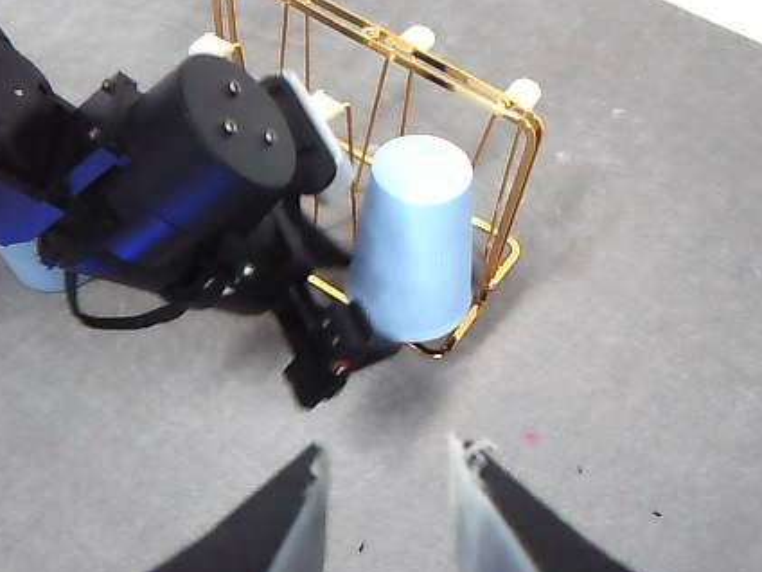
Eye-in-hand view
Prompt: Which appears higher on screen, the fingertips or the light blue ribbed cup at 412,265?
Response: The light blue ribbed cup at 412,265.

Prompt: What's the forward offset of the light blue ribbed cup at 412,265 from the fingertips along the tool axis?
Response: 31.9 centimeters.

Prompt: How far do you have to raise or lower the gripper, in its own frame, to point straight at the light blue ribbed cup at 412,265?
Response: 7.1 centimeters down.

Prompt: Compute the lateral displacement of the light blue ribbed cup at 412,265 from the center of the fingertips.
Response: 0.5 centimeters right.

